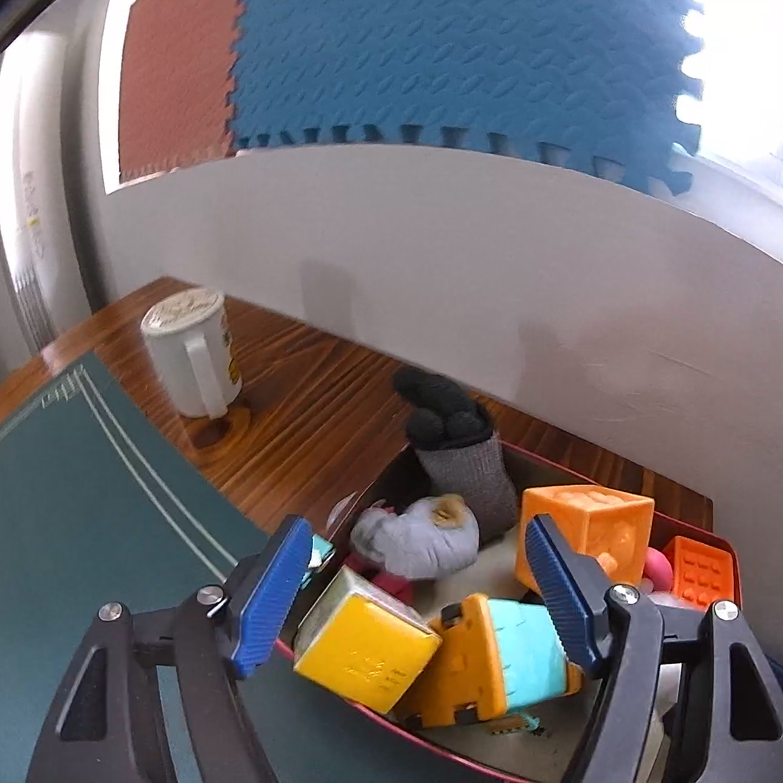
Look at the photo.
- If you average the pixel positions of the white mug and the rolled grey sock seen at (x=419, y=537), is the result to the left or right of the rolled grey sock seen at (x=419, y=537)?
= left
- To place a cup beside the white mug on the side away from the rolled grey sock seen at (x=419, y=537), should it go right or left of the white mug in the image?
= left
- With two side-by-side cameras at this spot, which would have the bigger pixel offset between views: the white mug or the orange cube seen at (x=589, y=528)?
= the orange cube
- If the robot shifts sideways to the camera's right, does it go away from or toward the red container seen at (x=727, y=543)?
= toward
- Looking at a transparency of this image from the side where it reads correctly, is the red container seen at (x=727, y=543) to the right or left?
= right
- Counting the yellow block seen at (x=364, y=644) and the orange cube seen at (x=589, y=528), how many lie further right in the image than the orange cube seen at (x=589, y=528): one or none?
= none
